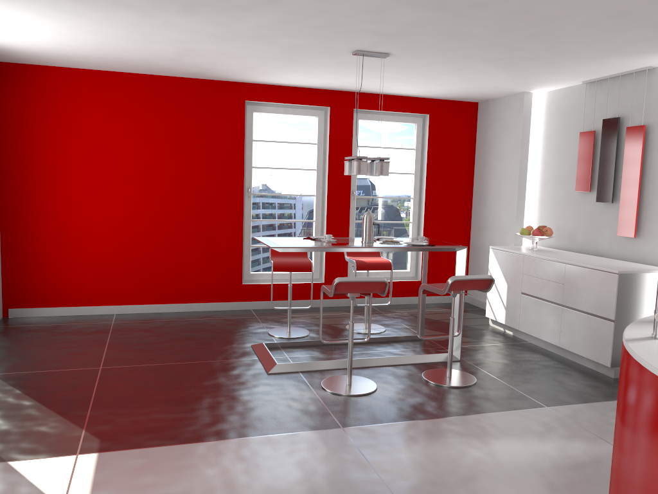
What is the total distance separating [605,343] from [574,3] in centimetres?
268

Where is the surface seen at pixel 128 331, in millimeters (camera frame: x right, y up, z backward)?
(-1959, -825, -5560)

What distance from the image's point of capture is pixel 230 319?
6195mm

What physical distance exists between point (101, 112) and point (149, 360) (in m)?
2.85

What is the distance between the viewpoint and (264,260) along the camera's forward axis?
6833 millimetres

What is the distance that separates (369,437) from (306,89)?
14.5 ft

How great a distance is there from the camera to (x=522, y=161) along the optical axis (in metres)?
6.49

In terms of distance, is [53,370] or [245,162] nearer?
[53,370]

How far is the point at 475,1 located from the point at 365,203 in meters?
3.86

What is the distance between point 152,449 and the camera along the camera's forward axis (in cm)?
315

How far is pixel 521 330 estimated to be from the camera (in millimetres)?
5700

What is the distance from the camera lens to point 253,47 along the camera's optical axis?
4.74 metres

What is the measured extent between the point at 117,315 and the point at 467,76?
444 centimetres

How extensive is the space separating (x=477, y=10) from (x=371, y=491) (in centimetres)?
288

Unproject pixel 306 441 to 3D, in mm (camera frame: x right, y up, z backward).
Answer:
(-132, -1128, -3306)

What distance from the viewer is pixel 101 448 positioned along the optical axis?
314 cm

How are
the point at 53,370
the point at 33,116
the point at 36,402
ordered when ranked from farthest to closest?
the point at 33,116
the point at 53,370
the point at 36,402

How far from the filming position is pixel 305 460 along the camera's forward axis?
307 centimetres

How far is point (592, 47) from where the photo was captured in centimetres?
440

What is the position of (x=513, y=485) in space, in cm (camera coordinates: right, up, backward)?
(94, -121, -288)

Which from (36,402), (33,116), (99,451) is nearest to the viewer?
(99,451)

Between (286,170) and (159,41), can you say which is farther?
(286,170)

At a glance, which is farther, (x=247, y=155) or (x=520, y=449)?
(x=247, y=155)
